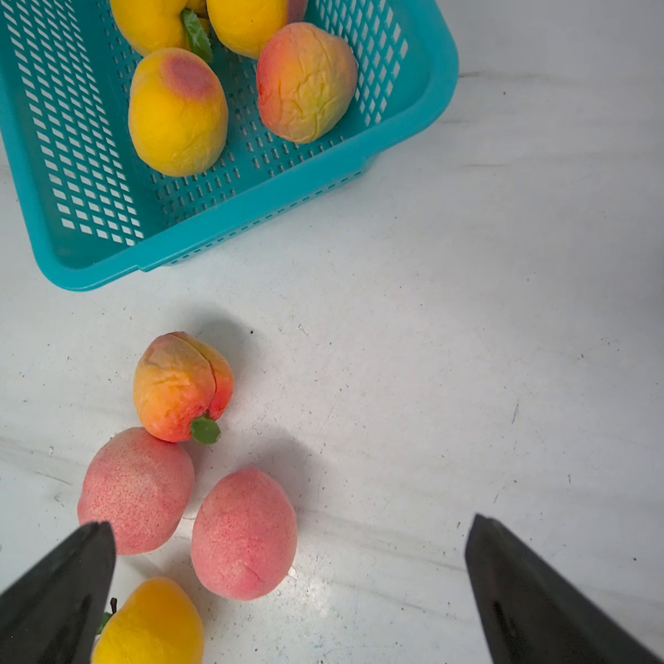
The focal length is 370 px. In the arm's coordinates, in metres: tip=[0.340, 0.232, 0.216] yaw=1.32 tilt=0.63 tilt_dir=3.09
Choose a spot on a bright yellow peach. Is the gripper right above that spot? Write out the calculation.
Bright yellow peach: pixel (176, 116)
Going straight down, the gripper lands at: (325, 442)
Gap right in the image ≈ -0.097 m
Gap up in the image ≈ 0.212 m
Image right, in the arm's axes = (cos(yaw), sin(yaw)) = (cos(1.32), sin(1.32)) = (0.248, 0.969)
Image up, in the arm's axes = (-sin(yaw), cos(yaw)) = (-0.969, 0.248)
Move = gap right × image right + gap up × image up = -0.097 × (0.248, 0.969) + 0.212 × (-0.969, 0.248) = (-0.229, -0.041) m
Goal = tip + move = (0.340, 0.232) + (-0.229, -0.041) = (0.111, 0.191) m
Distance to move = √((-0.229)² + (-0.041)²) = 0.233 m
Lined up (within 0.02 m)? 0.233 ≥ 0.02, so no
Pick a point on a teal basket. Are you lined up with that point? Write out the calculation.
Teal basket: pixel (114, 219)
Going straight down, the gripper lands at: (325, 442)
Gap right in the image ≈ -0.159 m
Gap up in the image ≈ 0.157 m
Image right, in the arm's axes = (cos(yaw), sin(yaw)) = (cos(1.32), sin(1.32)) = (0.248, 0.969)
Image up, in the arm's axes = (-sin(yaw), cos(yaw)) = (-0.969, 0.248)
Move = gap right × image right + gap up × image up = -0.159 × (0.248, 0.969) + 0.157 × (-0.969, 0.248) = (-0.192, -0.115) m
Goal = tip + move = (0.340, 0.232) + (-0.192, -0.115) = (0.148, 0.117) m
Distance to move = √((-0.192)² + (-0.115)²) = 0.224 m
Lined up (within 0.02 m)? 0.224 ≥ 0.02, so no
